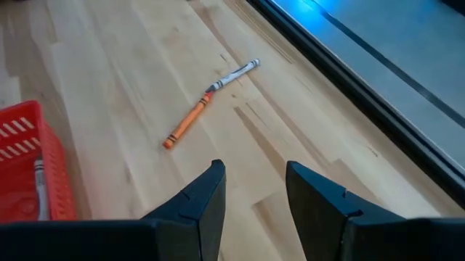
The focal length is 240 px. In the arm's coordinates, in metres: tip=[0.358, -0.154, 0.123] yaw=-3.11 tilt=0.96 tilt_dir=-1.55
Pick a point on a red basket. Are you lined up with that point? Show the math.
Red basket: pixel (30, 141)
Spot straight below the gripper: (245, 231)
Gap right in the image: about -0.219 m
Gap up in the image: about 0.077 m
Image right, in the arm's axes = (cos(yaw), sin(yaw)) = (cos(-3.11), sin(-3.11)) = (-1.000, -0.032)
Image up, in the arm's axes = (-sin(yaw), cos(yaw)) = (0.032, -1.000)
Move = gap right * image right + gap up * image up = -0.219 * (-1.000, -0.032) + 0.077 * (0.032, -1.000) = (0.221, -0.070) m
Goal = tip + move = (0.358, -0.154) + (0.221, -0.070) = (0.579, -0.224) m
Length of the move = sqrt(0.221^2 + (-0.070)^2) = 0.232 m
Lined up (within 0.02 m)? 0.232 >= 0.02, so no
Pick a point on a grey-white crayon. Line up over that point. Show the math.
Grey-white crayon: pixel (254, 64)
Spot straight below the gripper: (245, 231)
Gap right in the image: about 0.015 m
Gap up in the image: about 0.216 m
Image right, in the arm's axes = (cos(yaw), sin(yaw)) = (cos(-3.11), sin(-3.11)) = (-1.000, -0.032)
Image up, in the arm's axes = (-sin(yaw), cos(yaw)) = (0.032, -1.000)
Move = gap right * image right + gap up * image up = 0.015 * (-1.000, -0.032) + 0.216 * (0.032, -1.000) = (-0.008, -0.216) m
Goal = tip + move = (0.358, -0.154) + (-0.008, -0.216) = (0.350, -0.370) m
Length of the move = sqrt((-0.008)^2 + (-0.216)^2) = 0.216 m
Lined up already (within 0.02 m)? 0.216 >= 0.02, so no
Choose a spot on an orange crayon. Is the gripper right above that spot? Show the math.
Orange crayon: pixel (178, 133)
Spot straight below the gripper: (245, 231)
Gap right in the image: about -0.075 m
Gap up in the image: about 0.100 m
Image right, in the arm's axes = (cos(yaw), sin(yaw)) = (cos(-3.11), sin(-3.11)) = (-1.000, -0.032)
Image up, in the arm's axes = (-sin(yaw), cos(yaw)) = (0.032, -1.000)
Move = gap right * image right + gap up * image up = -0.075 * (-1.000, -0.032) + 0.100 * (0.032, -1.000) = (0.078, -0.098) m
Goal = tip + move = (0.358, -0.154) + (0.078, -0.098) = (0.436, -0.252) m
Length of the move = sqrt(0.078^2 + (-0.098)^2) = 0.125 m
Lined up (within 0.02 m)? 0.125 >= 0.02, so no
